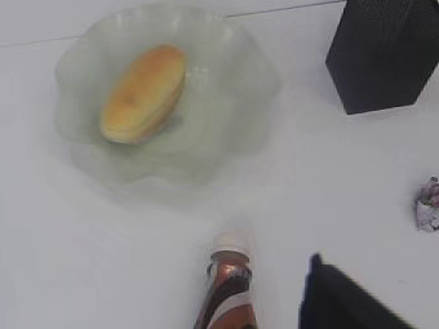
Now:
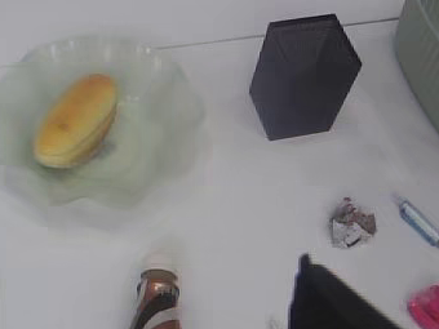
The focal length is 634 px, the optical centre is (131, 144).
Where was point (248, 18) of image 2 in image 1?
out of view
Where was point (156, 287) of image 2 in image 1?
[228, 269]
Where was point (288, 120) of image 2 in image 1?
[369, 93]
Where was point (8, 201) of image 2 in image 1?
[74, 177]
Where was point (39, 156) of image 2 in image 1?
[105, 132]
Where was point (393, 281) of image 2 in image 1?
out of view
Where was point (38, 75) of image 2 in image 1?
[104, 47]
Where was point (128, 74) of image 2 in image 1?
[197, 44]
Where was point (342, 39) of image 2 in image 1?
[432, 6]
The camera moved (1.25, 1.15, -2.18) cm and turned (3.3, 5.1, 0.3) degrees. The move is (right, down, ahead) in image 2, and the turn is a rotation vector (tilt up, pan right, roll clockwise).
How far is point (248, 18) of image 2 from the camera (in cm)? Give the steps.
Same point in image 1: out of view, so can't triangulate
Depth ≈ 79.2 cm
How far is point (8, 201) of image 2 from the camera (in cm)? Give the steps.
Same point in image 1: (74, 177)
Lens distortion: small
Without the rotation = (74, 177) rotated by (-3.3, -5.1, -0.3) degrees = (16, 215)
Shift in y = 215 - 201 = 14 px
Pixels from centre = 215 - 144 = 71 px
Depth = (focal length × move down - pixels from centre × move ahead) / shift = (634 × 1.15 - 71 × (-2.18)) / 14 = (729.1 - (-154.78)) / 14 = 883.88 / 14 = 63.1 cm
